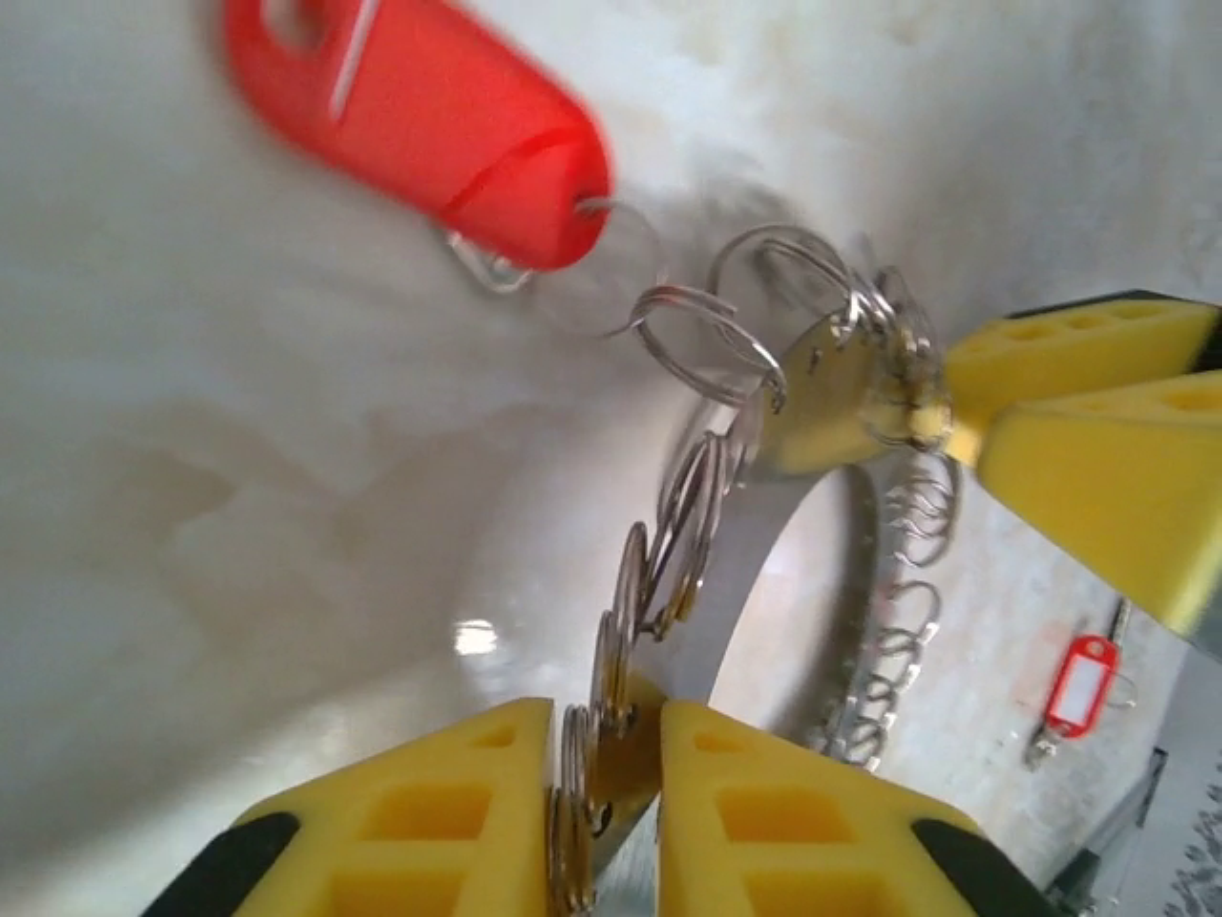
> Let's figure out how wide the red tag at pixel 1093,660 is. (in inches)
0.9 inches
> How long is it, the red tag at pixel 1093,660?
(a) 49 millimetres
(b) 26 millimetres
a
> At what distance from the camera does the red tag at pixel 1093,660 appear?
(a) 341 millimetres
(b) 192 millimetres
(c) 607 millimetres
a
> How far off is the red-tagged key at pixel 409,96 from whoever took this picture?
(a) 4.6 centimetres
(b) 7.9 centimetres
b
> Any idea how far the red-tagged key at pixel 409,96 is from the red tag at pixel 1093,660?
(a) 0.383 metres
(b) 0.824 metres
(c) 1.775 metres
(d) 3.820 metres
a
